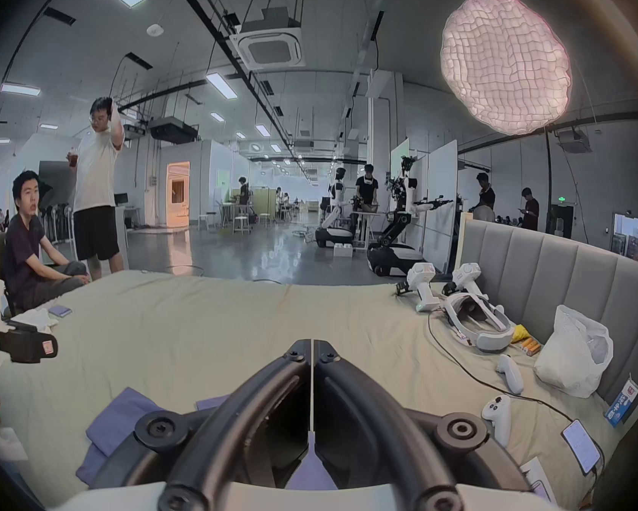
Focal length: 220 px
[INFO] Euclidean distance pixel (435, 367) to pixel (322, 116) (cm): 779.4
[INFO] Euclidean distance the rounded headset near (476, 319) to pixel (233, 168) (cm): 760.8
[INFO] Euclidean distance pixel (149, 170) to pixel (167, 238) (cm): 311.6
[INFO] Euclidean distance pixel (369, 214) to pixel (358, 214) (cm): 31.1
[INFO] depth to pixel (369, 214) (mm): 3838
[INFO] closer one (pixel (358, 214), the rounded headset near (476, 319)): rounded headset near (476, 319)
